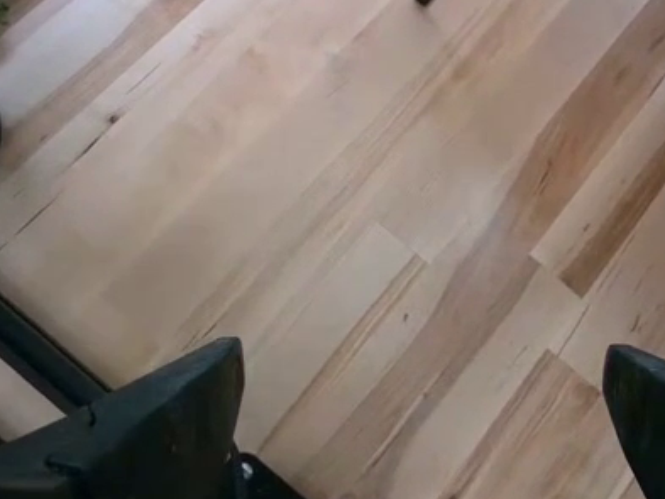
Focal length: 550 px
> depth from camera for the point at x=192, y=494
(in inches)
The camera is 3.3 in from the point at x=192, y=494.
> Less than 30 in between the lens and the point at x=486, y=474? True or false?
true
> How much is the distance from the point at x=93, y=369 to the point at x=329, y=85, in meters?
I get 0.223 m.
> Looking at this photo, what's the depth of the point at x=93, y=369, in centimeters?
Roughly 32.0 cm.
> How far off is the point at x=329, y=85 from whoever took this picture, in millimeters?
Depth: 361 mm.
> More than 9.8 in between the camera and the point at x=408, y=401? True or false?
true
